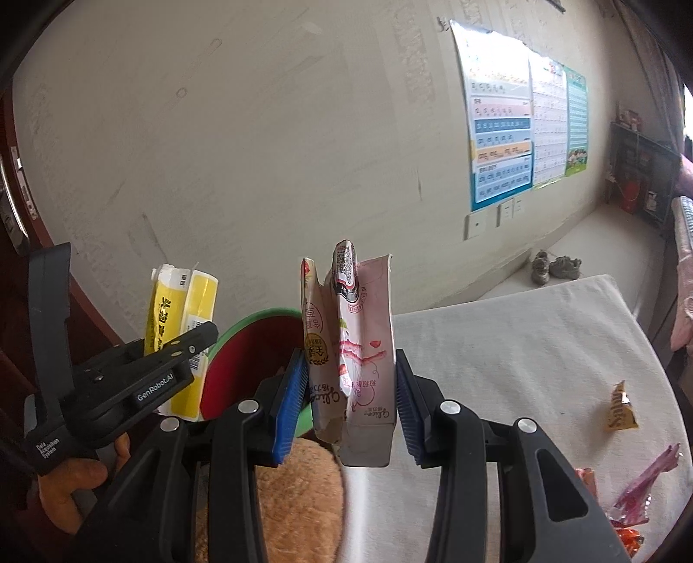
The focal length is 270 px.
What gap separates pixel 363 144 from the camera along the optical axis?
0.488 m

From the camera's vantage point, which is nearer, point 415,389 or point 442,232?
point 415,389

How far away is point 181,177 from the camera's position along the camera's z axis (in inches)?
14.77

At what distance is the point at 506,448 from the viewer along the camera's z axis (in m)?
0.060

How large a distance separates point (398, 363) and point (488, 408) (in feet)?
0.802

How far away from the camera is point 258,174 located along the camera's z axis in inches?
17.31

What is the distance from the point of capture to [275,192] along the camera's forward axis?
47.4 centimetres

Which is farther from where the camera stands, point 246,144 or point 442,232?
point 442,232

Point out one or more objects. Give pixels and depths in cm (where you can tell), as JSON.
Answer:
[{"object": "pink wrapper", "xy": [646, 481]}, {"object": "yellow box", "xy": [186, 303], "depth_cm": 17.7}, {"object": "orange wrapper", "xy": [628, 537]}, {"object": "small yellow wrapper", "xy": [622, 407]}, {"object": "white cloth-covered table", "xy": [520, 347], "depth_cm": 31.4}, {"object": "crumpled pink carton", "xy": [368, 368], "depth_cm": 10.8}]

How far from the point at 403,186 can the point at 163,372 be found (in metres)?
0.599

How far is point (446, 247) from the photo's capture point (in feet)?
2.489

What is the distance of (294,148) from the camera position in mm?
439

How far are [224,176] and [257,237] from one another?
0.143m

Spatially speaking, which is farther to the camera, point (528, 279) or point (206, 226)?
point (528, 279)

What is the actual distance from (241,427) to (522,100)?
3.391 feet

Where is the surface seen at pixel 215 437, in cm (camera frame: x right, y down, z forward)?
(-3.7, 4.1, 6.0)

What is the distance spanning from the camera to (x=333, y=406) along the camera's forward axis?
0.104 meters

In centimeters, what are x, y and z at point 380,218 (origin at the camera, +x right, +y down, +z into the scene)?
(7.9, -17.2, 60.7)
